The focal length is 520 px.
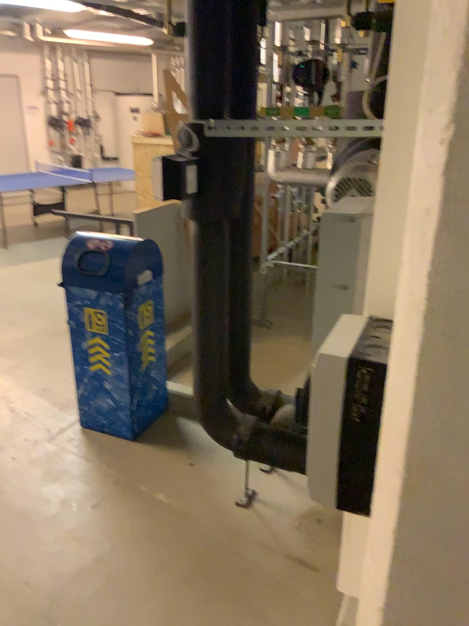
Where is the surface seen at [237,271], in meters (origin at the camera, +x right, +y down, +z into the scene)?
(0.02, -0.16, 2.33)

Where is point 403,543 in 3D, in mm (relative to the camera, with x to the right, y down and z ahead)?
(212, 296, 648)

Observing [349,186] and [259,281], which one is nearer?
[349,186]

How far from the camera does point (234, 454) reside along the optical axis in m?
2.23

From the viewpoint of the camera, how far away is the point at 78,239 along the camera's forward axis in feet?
8.74

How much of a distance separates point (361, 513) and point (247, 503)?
177 centimetres

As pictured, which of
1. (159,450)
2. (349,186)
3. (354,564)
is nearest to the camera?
(354,564)

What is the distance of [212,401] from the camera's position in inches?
90.3

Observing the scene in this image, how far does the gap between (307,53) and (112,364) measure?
2.47 meters

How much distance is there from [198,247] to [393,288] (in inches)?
51.8

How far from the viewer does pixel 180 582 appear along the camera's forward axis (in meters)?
1.97

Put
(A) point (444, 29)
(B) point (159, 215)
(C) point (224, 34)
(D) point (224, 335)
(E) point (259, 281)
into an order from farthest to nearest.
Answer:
(E) point (259, 281)
(B) point (159, 215)
(D) point (224, 335)
(C) point (224, 34)
(A) point (444, 29)

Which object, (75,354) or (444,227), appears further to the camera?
(75,354)

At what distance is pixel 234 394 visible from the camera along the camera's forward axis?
2480 millimetres

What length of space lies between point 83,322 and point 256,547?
1.38m

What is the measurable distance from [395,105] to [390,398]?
39 centimetres

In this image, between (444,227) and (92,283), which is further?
(92,283)

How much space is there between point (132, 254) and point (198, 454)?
3.56 ft

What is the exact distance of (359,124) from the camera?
5.31ft

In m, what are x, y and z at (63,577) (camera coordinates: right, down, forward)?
(-0.65, 1.04, 1.99)

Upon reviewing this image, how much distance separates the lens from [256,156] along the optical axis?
3.64m

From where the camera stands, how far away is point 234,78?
6.72ft

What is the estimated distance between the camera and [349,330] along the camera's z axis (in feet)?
2.44
